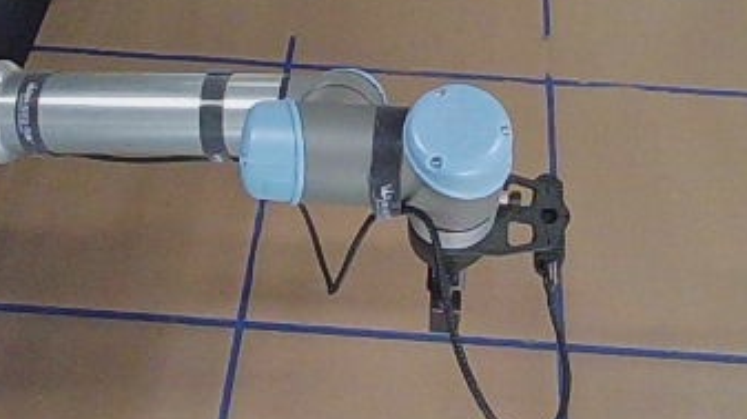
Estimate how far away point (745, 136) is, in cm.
118.3
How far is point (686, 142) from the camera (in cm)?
117.4
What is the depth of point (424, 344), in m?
1.005
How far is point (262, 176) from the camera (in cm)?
58.2
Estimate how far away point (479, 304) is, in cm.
103.3
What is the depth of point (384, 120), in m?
0.583
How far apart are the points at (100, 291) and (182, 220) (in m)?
0.134
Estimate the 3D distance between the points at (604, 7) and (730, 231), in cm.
41.0
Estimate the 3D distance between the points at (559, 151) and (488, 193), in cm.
61.0
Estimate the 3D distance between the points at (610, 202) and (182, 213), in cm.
58.1
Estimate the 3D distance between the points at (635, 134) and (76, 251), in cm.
78.9
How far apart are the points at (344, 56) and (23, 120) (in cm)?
61.1
